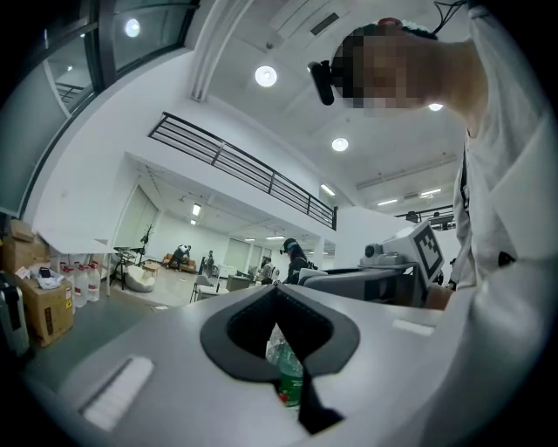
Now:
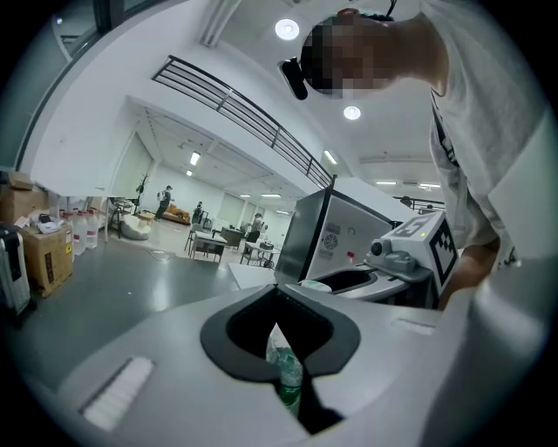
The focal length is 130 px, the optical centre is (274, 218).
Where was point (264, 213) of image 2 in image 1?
[271, 254]
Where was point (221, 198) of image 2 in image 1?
[226, 244]
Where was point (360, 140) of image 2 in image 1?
[353, 168]
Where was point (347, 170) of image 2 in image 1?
[346, 199]
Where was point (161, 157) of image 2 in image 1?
[165, 207]
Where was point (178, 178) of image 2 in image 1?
[183, 227]
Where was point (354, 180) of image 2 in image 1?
[355, 208]
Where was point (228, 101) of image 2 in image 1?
[222, 154]
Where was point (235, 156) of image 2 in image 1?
[235, 205]
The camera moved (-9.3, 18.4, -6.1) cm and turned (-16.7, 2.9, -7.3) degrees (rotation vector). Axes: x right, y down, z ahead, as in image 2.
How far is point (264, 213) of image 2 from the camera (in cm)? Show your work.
Match in image 1: (271, 254)
Lens distortion: small
Without the rotation = (271, 254) rotated by (16.7, -2.9, 7.3) degrees = (263, 214)
Parallax in x = 263 - 264 = -1 px, too small to triangulate
Depth ≈ 697.1 cm
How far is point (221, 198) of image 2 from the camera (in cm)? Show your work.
Match in image 1: (226, 244)
Lens distortion: small
Without the rotation = (226, 244) rotated by (16.7, -2.9, 7.3) degrees = (218, 199)
Parallax in x = 218 - 221 = -3 px, too small to triangulate
Depth ≈ 650.8 cm
